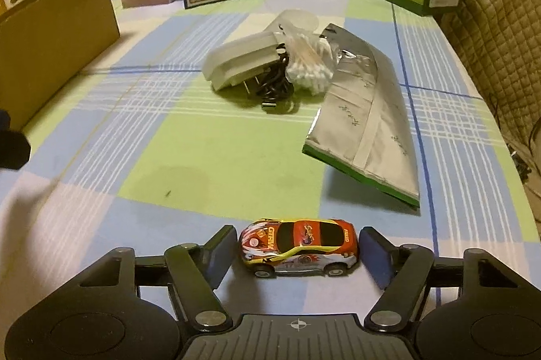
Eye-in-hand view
In the photo, the silver foil pouch appears, relative to the white box at (239, 61), more to the right.
The white box at (239, 61) is the target; the vertical direction the silver foil pouch needs to travel in the image is up.
Vertical direction of the toy car from the silver foil pouch in the frame: down
the depth move for the white box at (239, 61) to reach the toy car, relative to the camera, is closer
